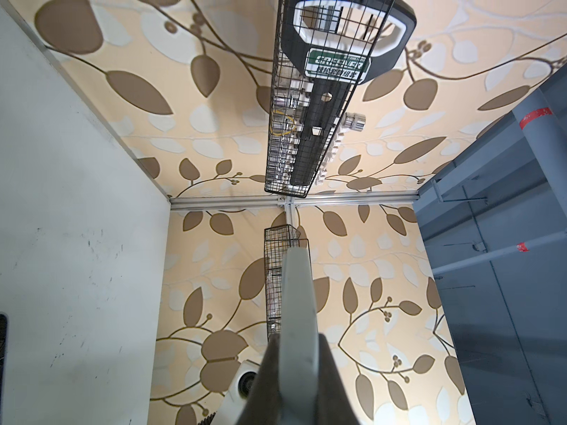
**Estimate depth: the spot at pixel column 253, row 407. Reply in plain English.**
Measured from the camera, the spot at pixel column 253, row 407 is 2.4 inches away.

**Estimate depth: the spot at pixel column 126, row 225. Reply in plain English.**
Measured from the camera, the spot at pixel column 126, row 225 is 21.7 inches away.

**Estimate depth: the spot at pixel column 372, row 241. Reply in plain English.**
Measured from the camera, the spot at pixel column 372, row 241 is 34.7 inches away.

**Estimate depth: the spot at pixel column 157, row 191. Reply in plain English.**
Measured from the camera, the spot at pixel column 157, row 191 is 27.9 inches away.

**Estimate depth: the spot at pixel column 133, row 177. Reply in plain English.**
Measured from the camera, the spot at pixel column 133, row 177 is 23.2 inches away.

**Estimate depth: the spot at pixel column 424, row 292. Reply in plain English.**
Measured from the camera, the spot at pixel column 424, row 292 is 32.5 inches away.

